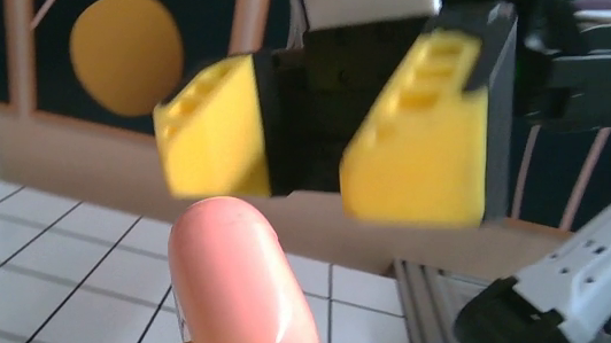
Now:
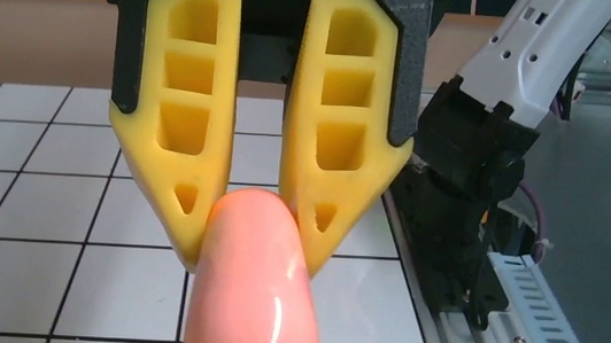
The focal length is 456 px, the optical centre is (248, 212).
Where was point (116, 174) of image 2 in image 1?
[164, 306]
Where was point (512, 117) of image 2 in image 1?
[561, 326]
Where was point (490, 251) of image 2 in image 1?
out of view
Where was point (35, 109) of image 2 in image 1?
[104, 230]
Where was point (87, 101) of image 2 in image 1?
[151, 231]
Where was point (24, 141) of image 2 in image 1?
[89, 258]
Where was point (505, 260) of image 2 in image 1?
out of view
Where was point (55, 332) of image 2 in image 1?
out of view
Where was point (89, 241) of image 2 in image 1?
out of view
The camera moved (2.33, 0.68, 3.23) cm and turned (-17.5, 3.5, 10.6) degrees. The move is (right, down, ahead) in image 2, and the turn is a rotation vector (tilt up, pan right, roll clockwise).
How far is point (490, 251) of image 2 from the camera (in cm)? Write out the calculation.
Same point in image 1: out of view, so can't triangulate
Depth by eye ≈ 45.4 cm
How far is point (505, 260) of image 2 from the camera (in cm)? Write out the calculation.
Same point in image 1: out of view, so can't triangulate
Depth by eye ≈ 44.0 cm
